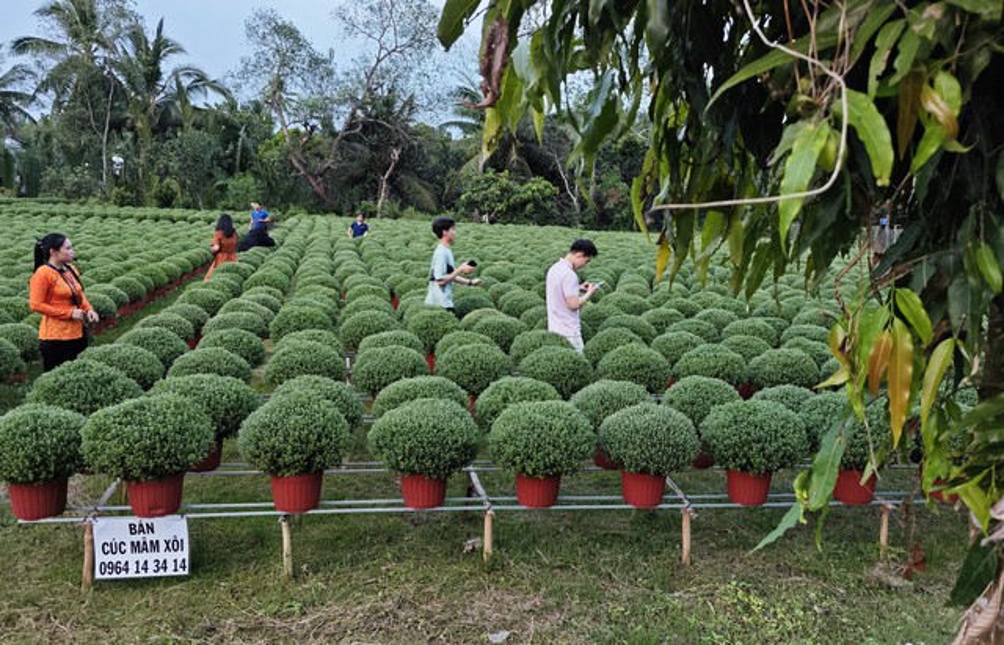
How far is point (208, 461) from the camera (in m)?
5.297
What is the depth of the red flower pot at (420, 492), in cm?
462.1
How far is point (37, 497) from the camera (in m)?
4.273
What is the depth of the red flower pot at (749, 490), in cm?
487.5
